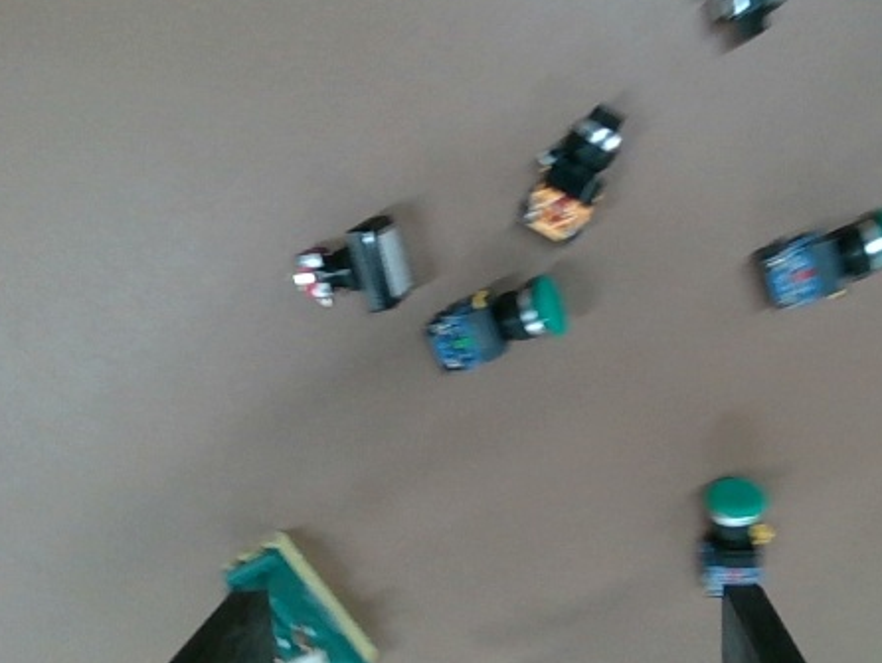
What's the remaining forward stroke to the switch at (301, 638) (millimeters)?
Around 332 millimeters.
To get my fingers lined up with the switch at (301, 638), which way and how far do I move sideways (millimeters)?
153 millimeters left.
